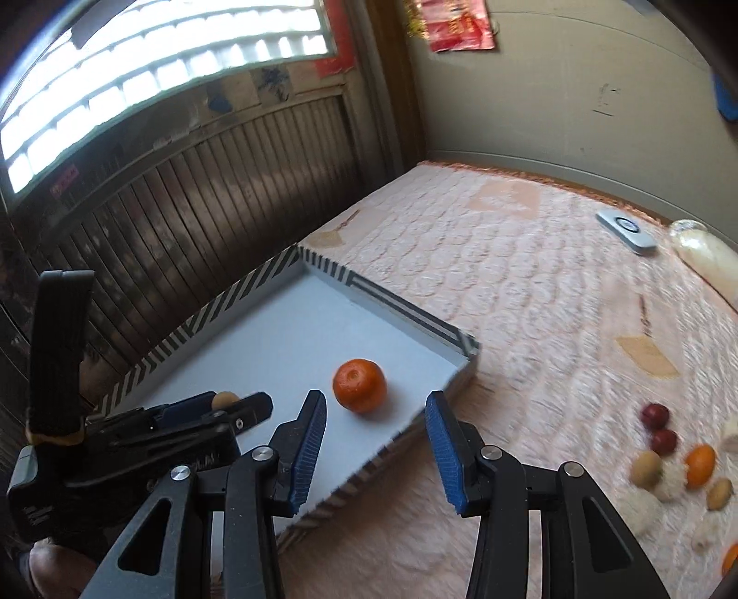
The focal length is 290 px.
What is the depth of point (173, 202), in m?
0.304
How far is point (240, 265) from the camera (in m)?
0.436
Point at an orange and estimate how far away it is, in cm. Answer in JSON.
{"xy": [360, 385], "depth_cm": 16.8}
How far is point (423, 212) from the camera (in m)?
0.367
